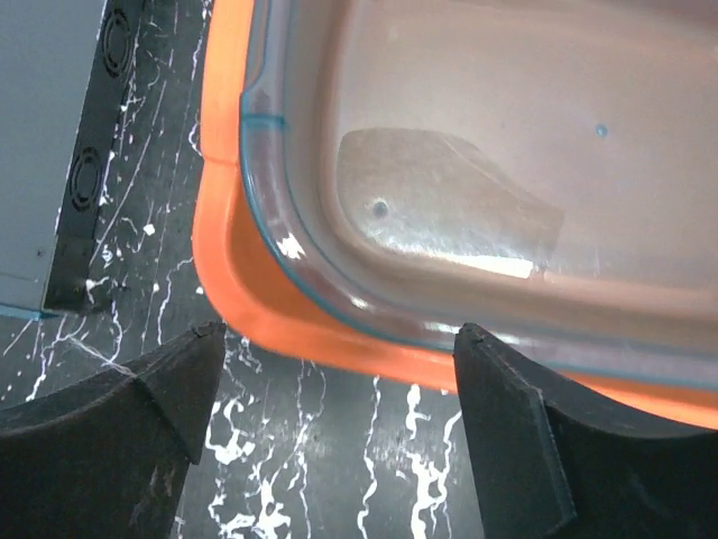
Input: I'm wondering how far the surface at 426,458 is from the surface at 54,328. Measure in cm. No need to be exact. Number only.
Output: 25
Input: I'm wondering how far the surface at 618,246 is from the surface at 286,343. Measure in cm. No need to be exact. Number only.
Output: 23
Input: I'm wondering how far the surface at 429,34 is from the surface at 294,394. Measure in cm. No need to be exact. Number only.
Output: 24
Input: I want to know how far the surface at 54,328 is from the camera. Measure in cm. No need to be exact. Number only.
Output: 30
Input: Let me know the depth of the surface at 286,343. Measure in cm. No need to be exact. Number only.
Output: 20
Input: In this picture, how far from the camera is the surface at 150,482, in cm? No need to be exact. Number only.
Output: 10
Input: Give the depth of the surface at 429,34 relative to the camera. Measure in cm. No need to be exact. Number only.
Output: 29
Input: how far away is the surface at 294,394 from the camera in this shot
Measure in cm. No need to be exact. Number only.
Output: 31
